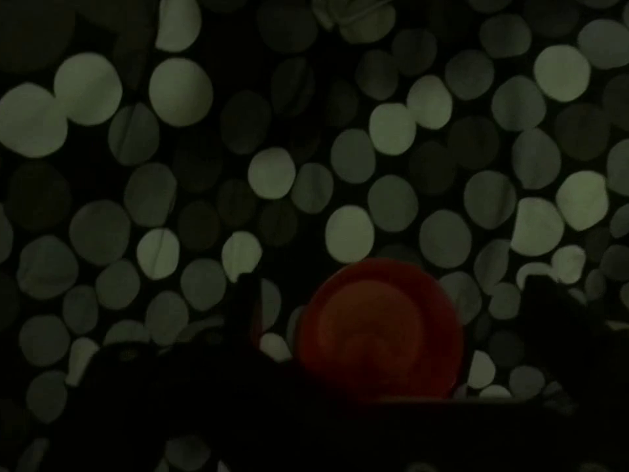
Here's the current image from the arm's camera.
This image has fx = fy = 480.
- the red bowl at [373, 328] depth (from camera): 389 mm
- pixel [542, 263] distance from lens: 382 mm
- viewer distance to pixel [71, 90]: 397 mm
